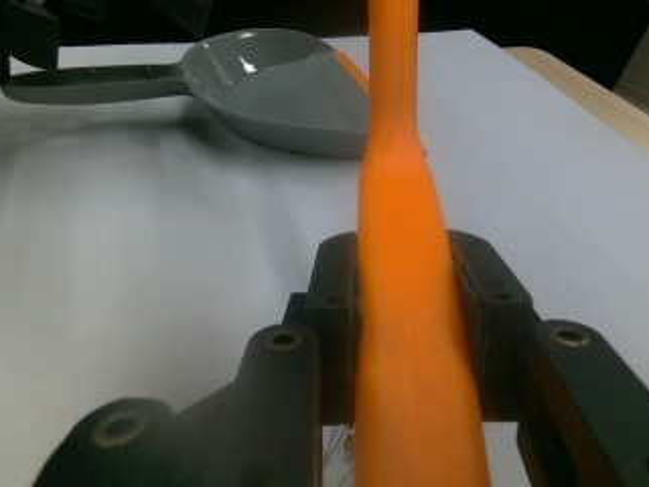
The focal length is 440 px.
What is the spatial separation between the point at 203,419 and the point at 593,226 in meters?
0.261

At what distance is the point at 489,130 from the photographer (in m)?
0.333

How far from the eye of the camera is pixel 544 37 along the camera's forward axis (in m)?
0.939

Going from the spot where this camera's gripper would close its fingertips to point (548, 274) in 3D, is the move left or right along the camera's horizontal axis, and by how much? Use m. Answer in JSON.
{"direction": "right", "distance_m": 0.100}

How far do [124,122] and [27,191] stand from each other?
0.284 ft

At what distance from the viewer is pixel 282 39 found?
0.394 metres

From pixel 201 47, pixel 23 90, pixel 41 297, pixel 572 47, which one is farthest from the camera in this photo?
pixel 572 47

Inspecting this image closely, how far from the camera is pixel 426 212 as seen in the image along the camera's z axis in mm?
92

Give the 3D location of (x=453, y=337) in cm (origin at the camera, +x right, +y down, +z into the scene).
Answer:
(2.3, 1.7, 7.7)

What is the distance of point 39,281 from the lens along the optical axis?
21.7cm

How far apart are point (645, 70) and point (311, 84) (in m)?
1.414

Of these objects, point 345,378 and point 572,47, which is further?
point 572,47

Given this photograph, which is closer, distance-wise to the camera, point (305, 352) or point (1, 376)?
point (305, 352)

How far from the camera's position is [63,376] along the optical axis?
18.1cm

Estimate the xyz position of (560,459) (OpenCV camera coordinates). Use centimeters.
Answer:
(3.3, 3.0, 5.8)

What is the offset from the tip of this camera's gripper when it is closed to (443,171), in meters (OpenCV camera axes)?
(0.062, -0.055, 0.181)

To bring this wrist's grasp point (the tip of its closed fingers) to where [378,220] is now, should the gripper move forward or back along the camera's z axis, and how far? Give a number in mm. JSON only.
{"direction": "back", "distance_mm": 19}

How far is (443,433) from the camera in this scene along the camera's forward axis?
0.066 meters

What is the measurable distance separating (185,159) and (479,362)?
26.0cm

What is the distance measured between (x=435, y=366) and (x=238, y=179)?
22.6 centimetres

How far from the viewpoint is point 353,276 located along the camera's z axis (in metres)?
0.087

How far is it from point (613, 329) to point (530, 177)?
0.411ft

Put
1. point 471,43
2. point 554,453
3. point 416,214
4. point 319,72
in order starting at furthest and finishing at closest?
point 471,43 > point 319,72 > point 416,214 > point 554,453

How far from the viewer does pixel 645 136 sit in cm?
37.0

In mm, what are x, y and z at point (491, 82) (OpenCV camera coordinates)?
(158, -152, 401)

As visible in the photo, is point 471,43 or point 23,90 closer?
point 23,90

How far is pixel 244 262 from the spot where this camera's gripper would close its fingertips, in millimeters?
129
